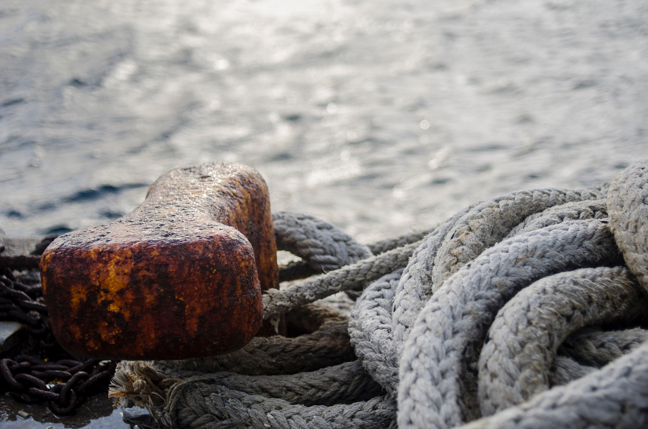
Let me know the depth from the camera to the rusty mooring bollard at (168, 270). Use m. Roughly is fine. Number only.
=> 1.14
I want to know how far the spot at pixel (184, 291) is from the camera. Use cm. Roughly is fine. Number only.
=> 114
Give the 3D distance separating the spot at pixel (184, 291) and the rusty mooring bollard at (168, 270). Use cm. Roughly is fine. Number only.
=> 4
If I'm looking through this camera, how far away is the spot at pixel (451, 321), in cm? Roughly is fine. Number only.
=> 110
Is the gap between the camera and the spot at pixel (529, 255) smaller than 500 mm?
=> no
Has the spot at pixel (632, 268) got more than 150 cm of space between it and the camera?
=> no
